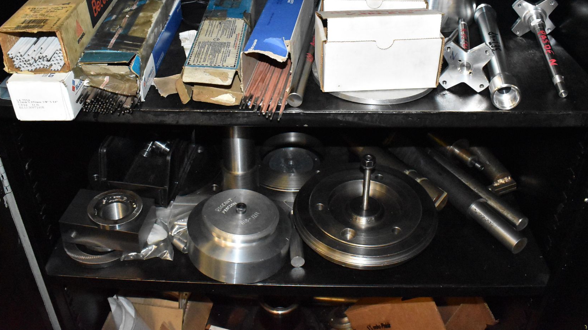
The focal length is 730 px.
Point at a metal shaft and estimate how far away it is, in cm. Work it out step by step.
Pixel: (463, 197)
Endpoints: (396, 147), (522, 247)
Span in pixels = √((522 - 396)² + (247 - 147)²) = 161 px
Real span ≈ 26.4 cm
Distance from the camera = focal length × real span / span in pixels = 730 × 26.4 / 161 = 119.7 cm
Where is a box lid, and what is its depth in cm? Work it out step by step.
Pixel: (382, 25)
Endpoints: (324, 25), (441, 24)
Span in pixels = √((441 - 324)² + (25 - 24)²) = 117 px
Real span ≈ 15.1 cm
Distance from the camera = focal length × real span / span in pixels = 730 × 15.1 / 117 = 94.2 cm
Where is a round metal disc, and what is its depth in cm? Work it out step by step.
Pixel: (358, 227)
Endpoints: (293, 210), (436, 224)
Span in pixels = √((436 - 293)² + (224 - 210)²) = 144 px
Real span ≈ 22.8 cm
Distance from the camera = focal length × real span / span in pixels = 730 × 22.8 / 144 = 115.6 cm
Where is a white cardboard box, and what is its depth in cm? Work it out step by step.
Pixel: (378, 48)
Endpoints: (315, 53), (441, 47)
Span in pixels = √((441 - 315)² + (53 - 47)²) = 126 px
Real span ≈ 16.5 cm
Distance from the camera = focal length × real span / span in pixels = 730 × 16.5 / 126 = 95.6 cm
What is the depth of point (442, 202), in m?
1.226
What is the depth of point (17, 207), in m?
1.078
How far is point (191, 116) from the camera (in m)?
0.981
